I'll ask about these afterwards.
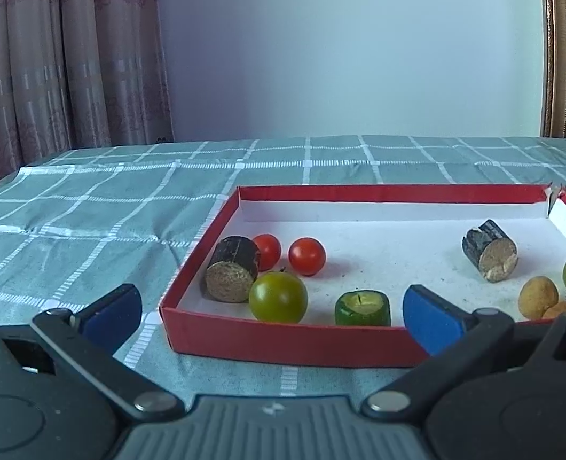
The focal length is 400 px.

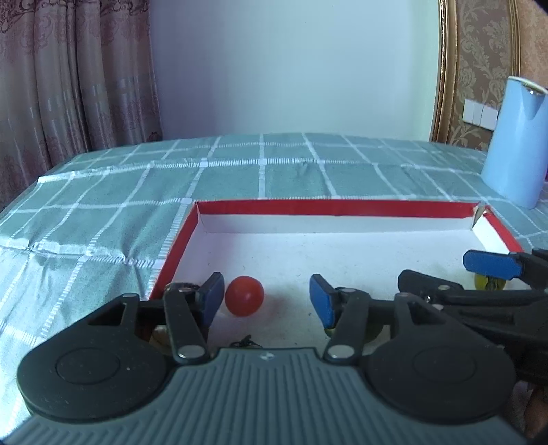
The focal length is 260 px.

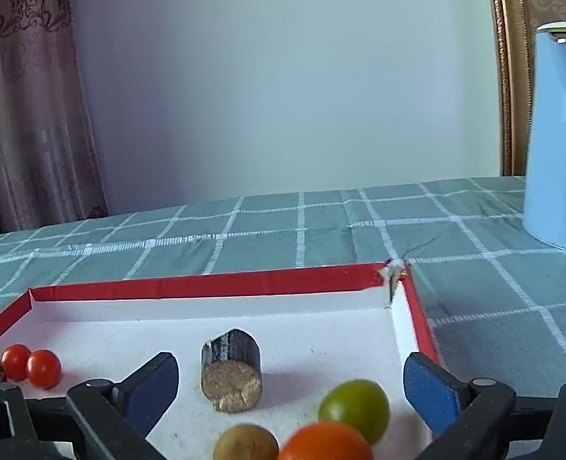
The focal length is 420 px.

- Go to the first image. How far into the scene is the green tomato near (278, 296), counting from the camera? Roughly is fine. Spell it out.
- Nine inches
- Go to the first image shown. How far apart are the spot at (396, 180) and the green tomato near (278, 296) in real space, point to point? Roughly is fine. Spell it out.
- Twelve inches
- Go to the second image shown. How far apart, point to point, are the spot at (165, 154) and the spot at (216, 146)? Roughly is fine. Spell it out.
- Four inches
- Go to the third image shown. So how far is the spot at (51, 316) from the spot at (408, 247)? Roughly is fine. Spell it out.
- Thirteen inches
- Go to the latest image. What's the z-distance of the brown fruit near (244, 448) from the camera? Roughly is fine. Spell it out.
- Seven inches
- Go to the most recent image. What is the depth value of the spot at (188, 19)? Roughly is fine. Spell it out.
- Forty-two inches
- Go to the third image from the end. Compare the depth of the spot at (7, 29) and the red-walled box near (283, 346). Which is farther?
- The spot at (7, 29)
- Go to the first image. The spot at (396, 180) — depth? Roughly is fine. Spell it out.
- Eighteen inches
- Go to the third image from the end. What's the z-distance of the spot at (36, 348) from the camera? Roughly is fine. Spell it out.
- Three inches
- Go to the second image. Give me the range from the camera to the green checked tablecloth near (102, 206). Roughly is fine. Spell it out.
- Eleven inches
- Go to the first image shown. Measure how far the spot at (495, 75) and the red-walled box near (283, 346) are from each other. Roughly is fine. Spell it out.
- Forty-two inches
